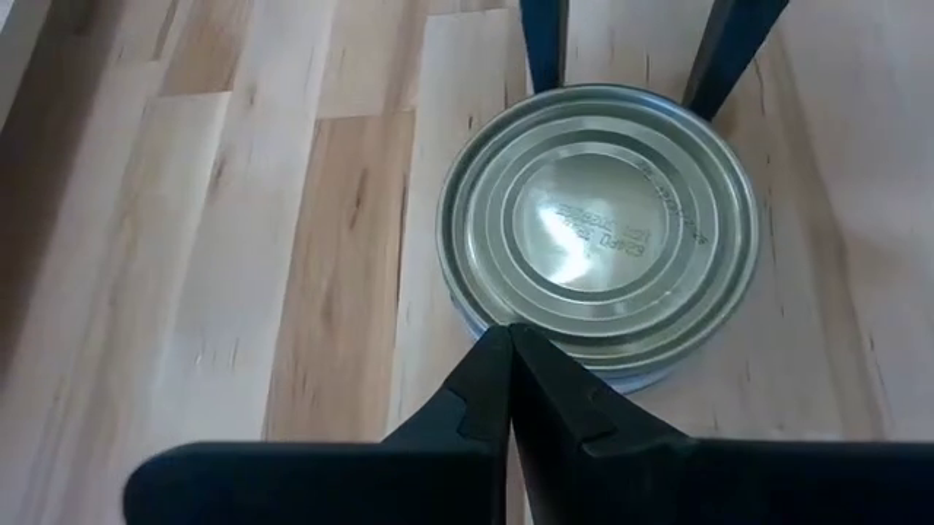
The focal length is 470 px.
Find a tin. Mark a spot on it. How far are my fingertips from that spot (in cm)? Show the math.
Where the fingertips would meet: at (514, 349), depth ≈ 11.0 cm
Tin: at (599, 220), depth ≈ 10.1 cm
Ahead = object depth − fingertip depth = 10.1 − 11.0 = -0.9 cm
Right of the fingertips ≈ 1.7 cm
Down from the fingertips ≈ -2.9 cm
Straight-line distance = √(ahead² + right² + down²) = √((-0.9)² + 1.7² + (-2.9)²) = 3.5 cm
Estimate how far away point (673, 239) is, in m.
0.097
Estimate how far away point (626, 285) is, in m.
0.095
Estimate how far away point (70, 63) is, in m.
0.206
